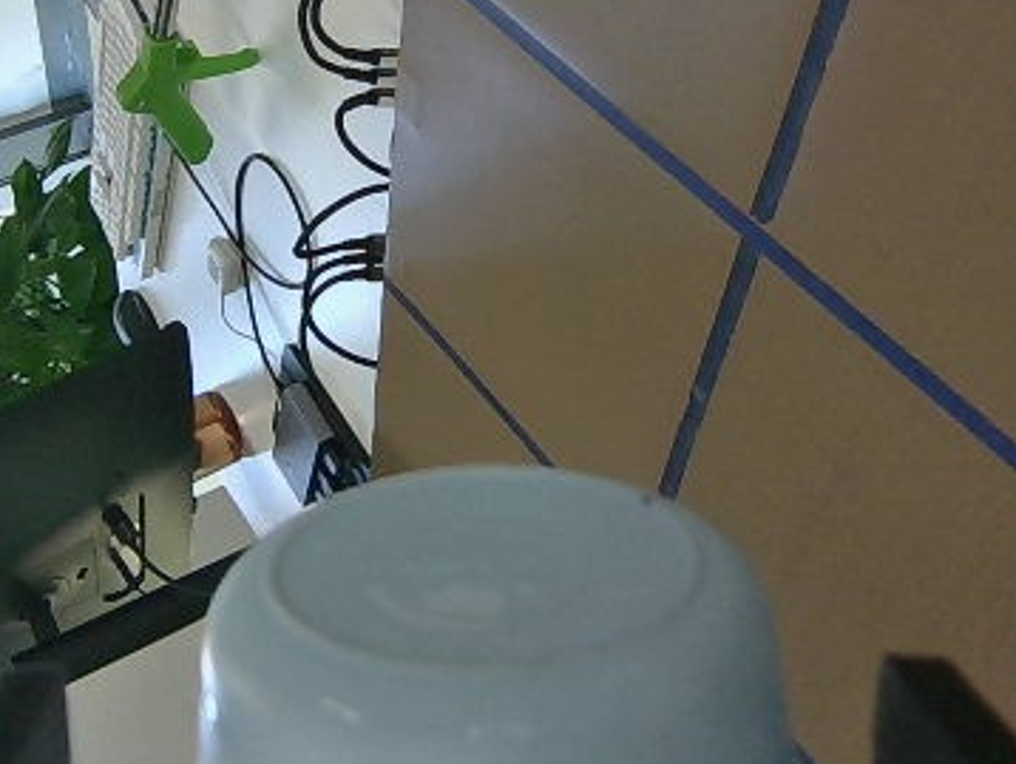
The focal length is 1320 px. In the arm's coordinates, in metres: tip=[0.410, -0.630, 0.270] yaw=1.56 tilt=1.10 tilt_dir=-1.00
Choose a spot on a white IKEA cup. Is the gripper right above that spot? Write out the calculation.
White IKEA cup: at (495, 683)
Spot straight below the gripper: right of the picture
Gap right in the picture: about 0.023 m (measured in the arm's xy plane; from this camera angle, the point appears left of the landing spot)
Gap up in the picture: about 0.038 m
Picture right, in the arm's axes = (cos(yaw), sin(yaw)) = (cos(1.56), sin(1.56)) = (0.011, 1.000)
Picture up, in the arm's axes = (-sin(yaw), cos(yaw)) = (-1.000, 0.011)
Move = gap right * picture right + gap up * picture up = 0.023 * (0.011, 1.000) + 0.038 * (-1.000, 0.011) = (-0.038, 0.023) m
Target = tip + move = (0.410, -0.630) + (-0.038, 0.023) = (0.372, -0.607) m
Length of the move = sqrt((-0.038)^2 + 0.023^2) = 0.044 m
Lined up (within 0.02 m)? 0.044 >= 0.02, so no
